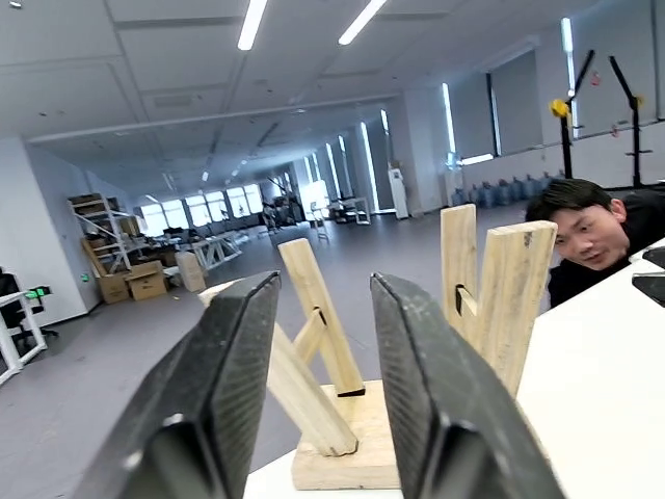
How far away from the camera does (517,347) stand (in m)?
0.23

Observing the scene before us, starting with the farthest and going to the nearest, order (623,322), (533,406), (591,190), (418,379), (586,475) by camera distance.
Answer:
(591,190) > (623,322) > (533,406) > (586,475) > (418,379)

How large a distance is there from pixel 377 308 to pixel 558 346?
487 mm

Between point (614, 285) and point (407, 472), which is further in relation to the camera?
point (614, 285)

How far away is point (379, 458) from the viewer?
309 millimetres

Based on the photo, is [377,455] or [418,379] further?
[377,455]

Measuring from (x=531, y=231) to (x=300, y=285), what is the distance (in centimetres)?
25.3

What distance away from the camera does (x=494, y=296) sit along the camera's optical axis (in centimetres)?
22.1

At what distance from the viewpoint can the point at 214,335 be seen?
0.07 meters

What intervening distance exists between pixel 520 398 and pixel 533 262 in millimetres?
250

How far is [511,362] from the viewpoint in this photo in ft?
0.78

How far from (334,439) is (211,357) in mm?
295

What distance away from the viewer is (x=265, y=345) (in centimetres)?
8.0

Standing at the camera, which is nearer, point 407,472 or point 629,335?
point 407,472

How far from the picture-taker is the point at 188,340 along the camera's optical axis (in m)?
0.06

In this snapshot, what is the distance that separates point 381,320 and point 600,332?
0.53m

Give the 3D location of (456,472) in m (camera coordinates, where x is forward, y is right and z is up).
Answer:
(0.050, 0.020, -0.033)

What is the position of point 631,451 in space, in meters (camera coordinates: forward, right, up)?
(0.280, 0.271, -0.168)

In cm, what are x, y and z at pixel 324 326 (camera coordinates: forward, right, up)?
(38.5, -0.9, -7.5)

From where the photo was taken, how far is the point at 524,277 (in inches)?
8.22

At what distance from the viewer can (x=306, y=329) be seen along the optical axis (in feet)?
1.16

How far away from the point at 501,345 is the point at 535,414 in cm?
18.1

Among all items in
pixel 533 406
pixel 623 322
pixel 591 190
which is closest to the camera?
pixel 533 406
